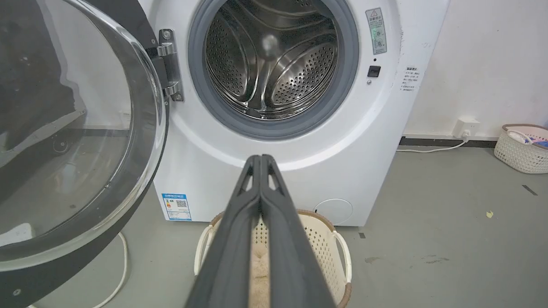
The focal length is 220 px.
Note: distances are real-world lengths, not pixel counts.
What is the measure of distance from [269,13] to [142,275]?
0.826m

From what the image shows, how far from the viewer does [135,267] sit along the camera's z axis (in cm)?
57.4

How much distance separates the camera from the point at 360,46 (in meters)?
0.427

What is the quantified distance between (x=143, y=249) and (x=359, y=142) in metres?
0.654

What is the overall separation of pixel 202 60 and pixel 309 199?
0.441 meters

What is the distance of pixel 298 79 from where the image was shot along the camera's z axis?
0.795 m

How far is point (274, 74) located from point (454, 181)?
87.7 cm

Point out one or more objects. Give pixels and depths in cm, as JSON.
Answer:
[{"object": "washing machine", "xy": [377, 141], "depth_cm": 51.9}]

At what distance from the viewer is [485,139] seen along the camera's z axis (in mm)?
1139

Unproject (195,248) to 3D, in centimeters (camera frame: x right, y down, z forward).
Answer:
(-22.6, 27.3, 62.9)

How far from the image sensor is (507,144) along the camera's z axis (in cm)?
103.5

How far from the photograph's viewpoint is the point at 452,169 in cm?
101.1

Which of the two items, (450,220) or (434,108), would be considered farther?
(434,108)

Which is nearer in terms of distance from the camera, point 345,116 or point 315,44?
point 345,116

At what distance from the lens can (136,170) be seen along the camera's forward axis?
32.1 cm

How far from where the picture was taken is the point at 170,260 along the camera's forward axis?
1.956ft

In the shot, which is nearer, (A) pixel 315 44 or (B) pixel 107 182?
(B) pixel 107 182

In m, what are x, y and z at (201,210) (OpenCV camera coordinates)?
(-0.210, 0.166, 0.640)
